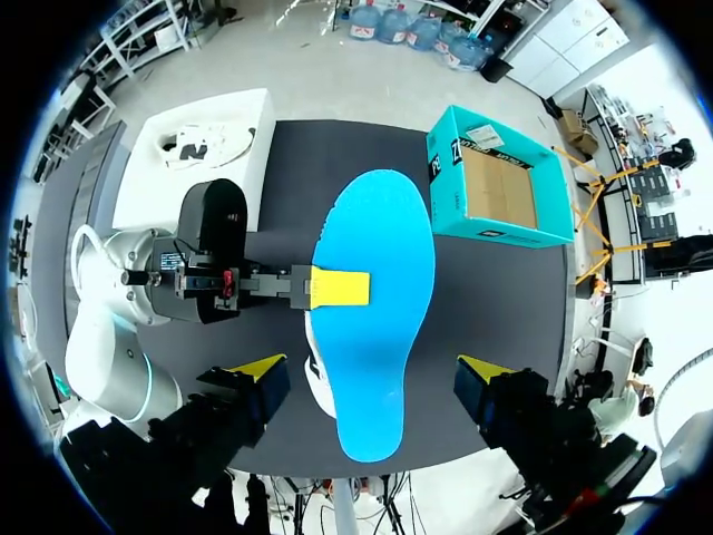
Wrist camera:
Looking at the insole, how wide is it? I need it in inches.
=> 3.2 in
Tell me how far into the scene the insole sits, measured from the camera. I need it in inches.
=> 6.3 in
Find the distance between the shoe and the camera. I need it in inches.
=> 17.2 in
